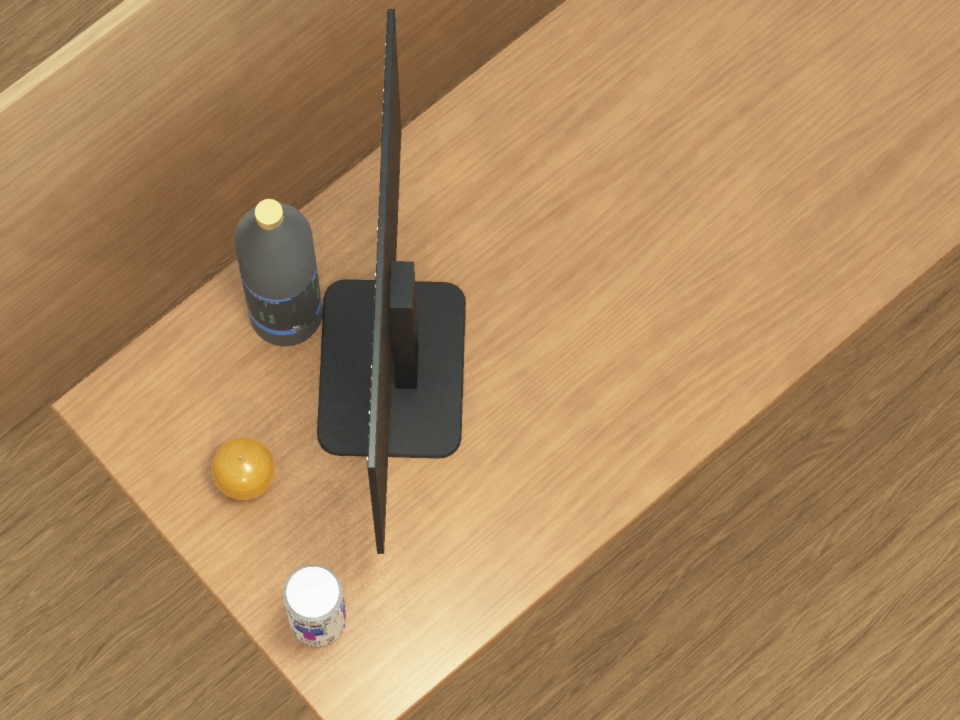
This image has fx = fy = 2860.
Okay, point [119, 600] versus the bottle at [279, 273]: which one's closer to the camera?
The bottle at [279, 273].
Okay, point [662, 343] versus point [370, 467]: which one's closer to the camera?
Point [370, 467].
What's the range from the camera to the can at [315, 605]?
About 3.18 metres.
